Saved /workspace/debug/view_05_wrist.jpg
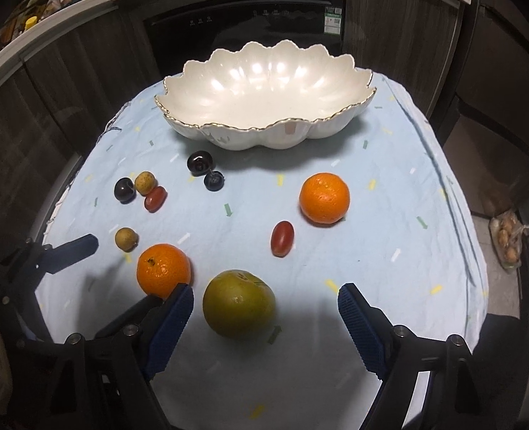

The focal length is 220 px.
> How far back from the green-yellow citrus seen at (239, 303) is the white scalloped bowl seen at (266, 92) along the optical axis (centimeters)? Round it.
approximately 19 centimetres
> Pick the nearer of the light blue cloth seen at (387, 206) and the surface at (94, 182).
the light blue cloth seen at (387, 206)
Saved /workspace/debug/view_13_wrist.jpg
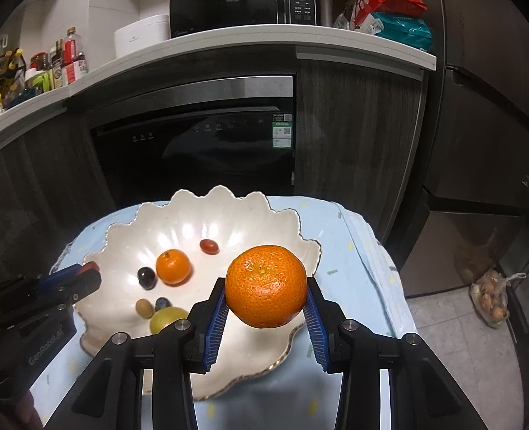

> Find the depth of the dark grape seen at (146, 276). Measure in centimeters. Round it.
approximately 24 centimetres
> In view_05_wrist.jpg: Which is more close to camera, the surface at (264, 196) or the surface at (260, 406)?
the surface at (260, 406)
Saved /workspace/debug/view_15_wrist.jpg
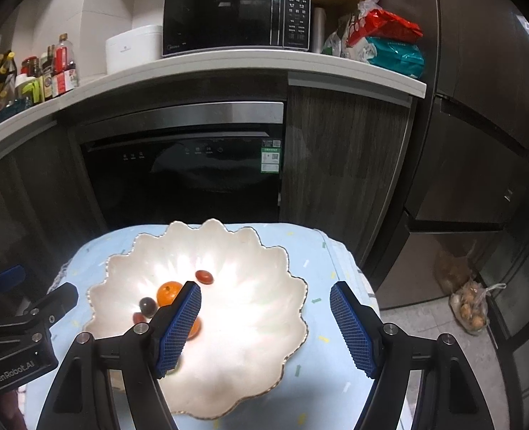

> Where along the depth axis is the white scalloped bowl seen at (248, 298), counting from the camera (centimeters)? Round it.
approximately 29 centimetres
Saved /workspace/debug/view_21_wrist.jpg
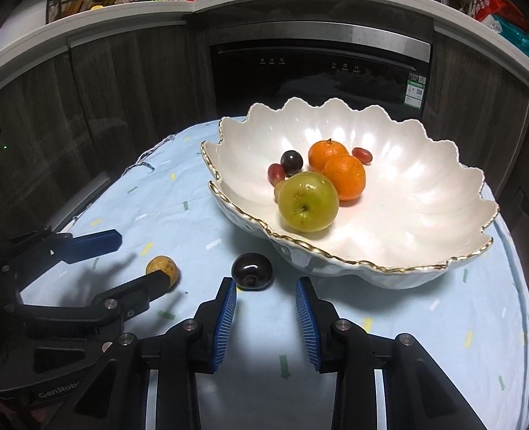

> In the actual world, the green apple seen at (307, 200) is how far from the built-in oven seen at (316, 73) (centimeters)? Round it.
approximately 46 centimetres
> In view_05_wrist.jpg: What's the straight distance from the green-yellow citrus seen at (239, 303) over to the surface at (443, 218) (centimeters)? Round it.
approximately 21 centimetres
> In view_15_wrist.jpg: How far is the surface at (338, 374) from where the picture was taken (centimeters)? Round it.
approximately 20 centimetres
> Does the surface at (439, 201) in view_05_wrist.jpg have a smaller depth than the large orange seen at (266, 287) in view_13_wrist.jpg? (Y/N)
N
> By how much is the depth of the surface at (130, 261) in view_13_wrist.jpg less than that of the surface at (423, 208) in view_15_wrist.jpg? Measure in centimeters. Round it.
20 centimetres
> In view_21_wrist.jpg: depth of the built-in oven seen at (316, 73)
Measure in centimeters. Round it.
approximately 45 centimetres
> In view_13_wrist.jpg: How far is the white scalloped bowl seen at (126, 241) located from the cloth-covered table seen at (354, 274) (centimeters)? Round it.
approximately 32 centimetres
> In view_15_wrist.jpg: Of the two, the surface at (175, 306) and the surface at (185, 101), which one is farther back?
the surface at (185, 101)
